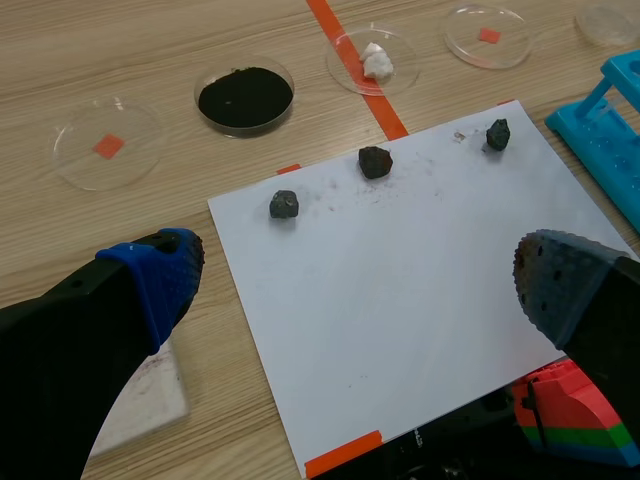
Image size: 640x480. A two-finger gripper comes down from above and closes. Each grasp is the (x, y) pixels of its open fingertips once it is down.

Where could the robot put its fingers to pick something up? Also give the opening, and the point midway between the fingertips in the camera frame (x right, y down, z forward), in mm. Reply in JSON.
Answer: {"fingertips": [[471, 139], [513, 140]], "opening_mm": 38, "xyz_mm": [149, -95, 344]}

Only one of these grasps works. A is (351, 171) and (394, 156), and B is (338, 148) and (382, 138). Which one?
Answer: A

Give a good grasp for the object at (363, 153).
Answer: [[344, 159], [402, 173]]

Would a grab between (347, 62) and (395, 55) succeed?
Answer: Yes

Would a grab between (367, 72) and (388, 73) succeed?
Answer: No

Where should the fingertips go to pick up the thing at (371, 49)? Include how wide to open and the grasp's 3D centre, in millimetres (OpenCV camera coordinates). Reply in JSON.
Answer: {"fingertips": [[346, 71], [399, 60]], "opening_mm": 56, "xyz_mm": [48, -175, 378]}

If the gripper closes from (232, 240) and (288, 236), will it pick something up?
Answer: No

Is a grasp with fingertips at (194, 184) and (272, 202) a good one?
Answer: No

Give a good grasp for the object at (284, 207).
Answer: [[257, 210], [311, 205]]

